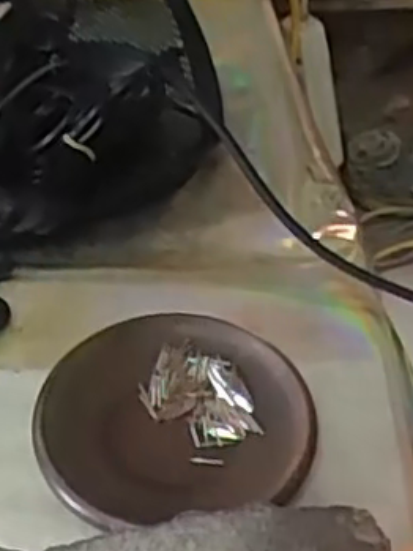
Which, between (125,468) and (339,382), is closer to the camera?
(125,468)

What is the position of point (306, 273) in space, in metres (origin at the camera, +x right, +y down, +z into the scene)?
(0.050, 0.000, 0.489)

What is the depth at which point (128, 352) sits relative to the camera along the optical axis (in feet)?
1.39

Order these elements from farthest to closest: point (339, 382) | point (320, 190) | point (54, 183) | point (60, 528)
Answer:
1. point (320, 190)
2. point (54, 183)
3. point (339, 382)
4. point (60, 528)

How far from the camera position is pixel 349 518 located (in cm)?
31.6

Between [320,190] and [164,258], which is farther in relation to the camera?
[320,190]

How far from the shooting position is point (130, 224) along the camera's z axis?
51.4 cm

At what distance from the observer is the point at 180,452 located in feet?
1.30

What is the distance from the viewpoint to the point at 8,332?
445 millimetres

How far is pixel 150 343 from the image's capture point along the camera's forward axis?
427 millimetres

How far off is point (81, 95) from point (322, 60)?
0.67 m

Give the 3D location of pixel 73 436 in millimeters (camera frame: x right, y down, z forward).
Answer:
(-55, 66, 386)

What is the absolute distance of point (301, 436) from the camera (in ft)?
1.27

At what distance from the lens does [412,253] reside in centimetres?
128.1

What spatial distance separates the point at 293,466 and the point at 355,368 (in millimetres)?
68

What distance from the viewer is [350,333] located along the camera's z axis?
1.484 ft

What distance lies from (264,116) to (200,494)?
309 millimetres

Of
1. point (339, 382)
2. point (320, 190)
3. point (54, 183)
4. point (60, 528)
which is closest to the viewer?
point (60, 528)

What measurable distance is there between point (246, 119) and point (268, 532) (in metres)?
0.34

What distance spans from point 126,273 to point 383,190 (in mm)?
914

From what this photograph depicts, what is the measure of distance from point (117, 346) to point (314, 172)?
0.20m

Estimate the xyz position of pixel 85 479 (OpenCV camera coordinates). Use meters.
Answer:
(-0.048, 0.082, 0.374)

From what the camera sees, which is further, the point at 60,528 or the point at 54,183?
the point at 54,183
